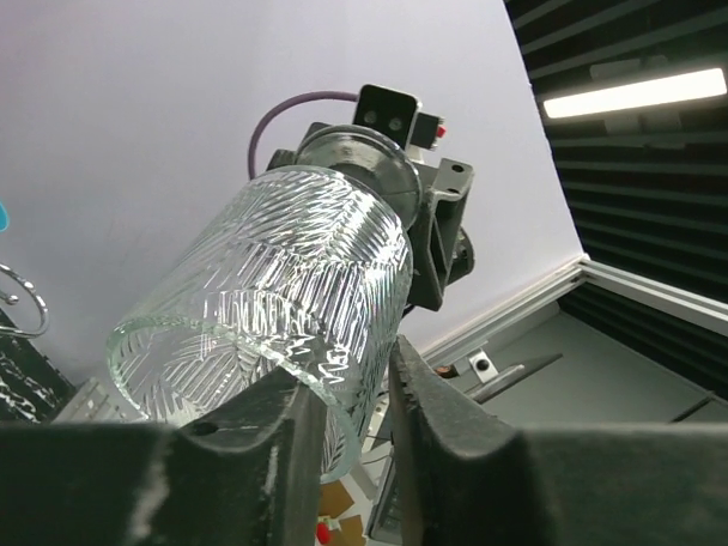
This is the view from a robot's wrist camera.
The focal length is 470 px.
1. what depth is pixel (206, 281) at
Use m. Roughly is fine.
Pixel (206, 281) sits about 0.11 m away.
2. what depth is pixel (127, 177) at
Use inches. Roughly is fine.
I'd estimate 30 in.
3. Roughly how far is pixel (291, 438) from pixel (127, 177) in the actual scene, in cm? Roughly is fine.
Looks like 81 cm.
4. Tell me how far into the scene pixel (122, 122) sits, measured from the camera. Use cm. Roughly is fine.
74 cm, roughly.
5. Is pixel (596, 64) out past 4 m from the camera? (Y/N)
N.
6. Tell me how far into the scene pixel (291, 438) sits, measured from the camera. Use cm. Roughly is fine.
The camera is 7 cm from pixel (291, 438).
